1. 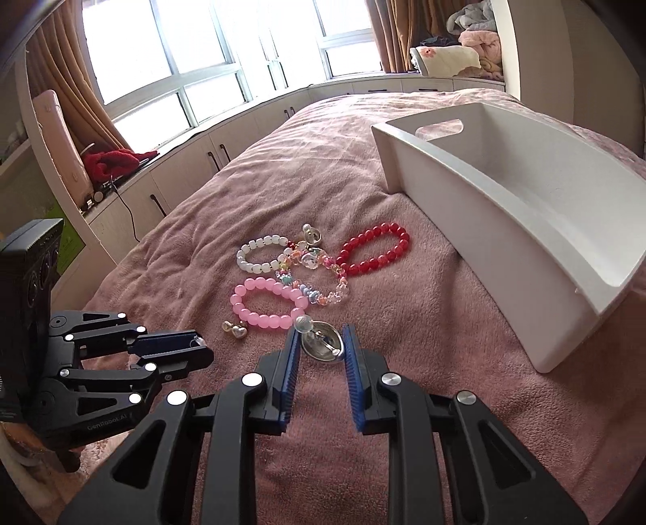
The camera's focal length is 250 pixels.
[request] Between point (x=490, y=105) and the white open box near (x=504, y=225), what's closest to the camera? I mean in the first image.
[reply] the white open box near (x=504, y=225)
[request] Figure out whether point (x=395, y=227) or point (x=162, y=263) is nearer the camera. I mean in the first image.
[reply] point (x=395, y=227)
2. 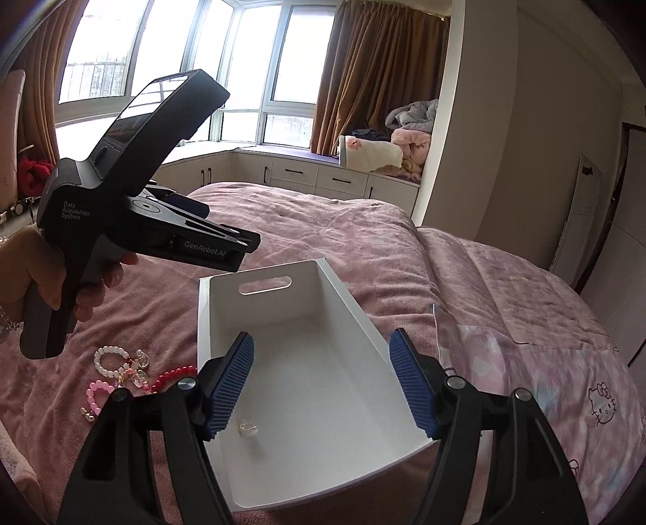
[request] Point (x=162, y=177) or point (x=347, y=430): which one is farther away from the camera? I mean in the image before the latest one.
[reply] point (x=162, y=177)
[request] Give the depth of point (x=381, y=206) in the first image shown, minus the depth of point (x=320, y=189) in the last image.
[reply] -1472 mm
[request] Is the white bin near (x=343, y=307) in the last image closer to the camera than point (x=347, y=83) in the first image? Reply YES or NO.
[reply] YES
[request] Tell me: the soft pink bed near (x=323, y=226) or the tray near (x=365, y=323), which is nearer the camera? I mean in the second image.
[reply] the tray
